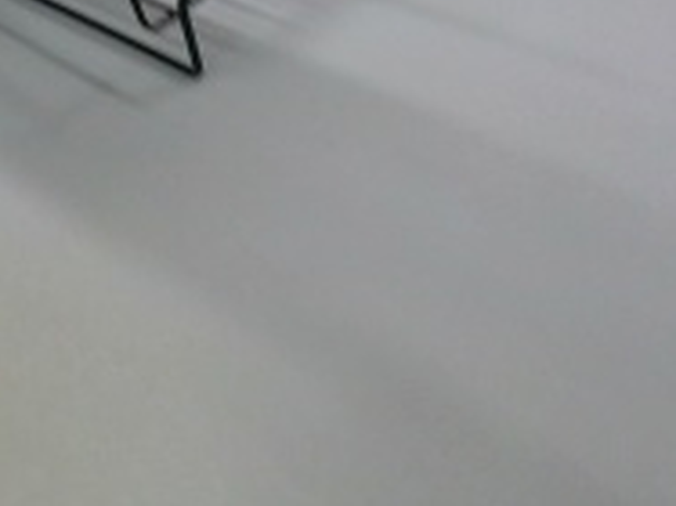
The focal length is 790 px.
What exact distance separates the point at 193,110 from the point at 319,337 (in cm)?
12.2

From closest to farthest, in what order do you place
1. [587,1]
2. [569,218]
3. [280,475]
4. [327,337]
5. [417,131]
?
1. [280,475]
2. [327,337]
3. [569,218]
4. [417,131]
5. [587,1]

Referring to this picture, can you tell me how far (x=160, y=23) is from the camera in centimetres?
35.0

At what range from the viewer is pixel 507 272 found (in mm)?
253

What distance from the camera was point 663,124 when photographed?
0.291 metres

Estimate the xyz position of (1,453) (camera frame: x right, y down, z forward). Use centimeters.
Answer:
(-9.7, 5.8, 22.0)

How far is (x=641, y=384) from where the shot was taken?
8.95 inches

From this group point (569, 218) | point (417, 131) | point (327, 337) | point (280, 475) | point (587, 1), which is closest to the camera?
point (280, 475)

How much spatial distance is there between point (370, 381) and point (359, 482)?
3.0cm

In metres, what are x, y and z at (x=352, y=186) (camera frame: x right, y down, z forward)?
(0.004, -0.024, 0.280)

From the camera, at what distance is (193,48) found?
320 millimetres

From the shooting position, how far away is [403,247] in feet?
0.858

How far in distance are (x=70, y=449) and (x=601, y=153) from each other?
0.656 ft

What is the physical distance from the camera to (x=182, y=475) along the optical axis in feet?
0.703

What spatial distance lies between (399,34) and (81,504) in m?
0.225

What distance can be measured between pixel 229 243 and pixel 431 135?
0.285 ft

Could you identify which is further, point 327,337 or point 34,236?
point 34,236

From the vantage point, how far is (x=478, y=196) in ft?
0.897

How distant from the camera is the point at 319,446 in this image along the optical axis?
0.218 m

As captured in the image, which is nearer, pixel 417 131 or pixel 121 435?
pixel 121 435

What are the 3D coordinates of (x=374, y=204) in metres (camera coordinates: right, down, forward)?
(0.012, -0.017, 0.274)

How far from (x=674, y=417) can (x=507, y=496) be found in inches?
1.98
